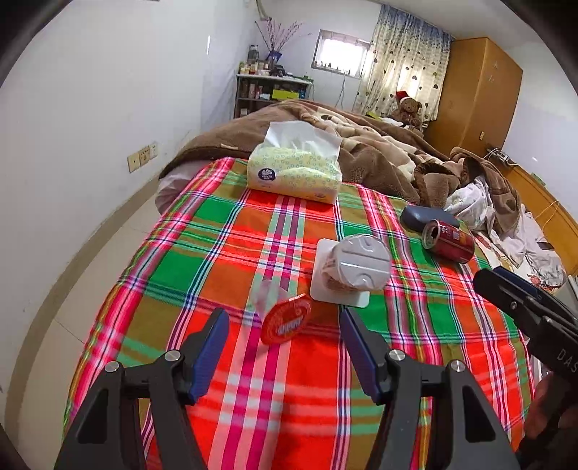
<question>Where in the image do you see a yellow tissue pack, and how far from the camera (in mm)?</question>
<answer>(294, 169), 296 mm</answer>
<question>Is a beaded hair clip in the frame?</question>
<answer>No.</answer>
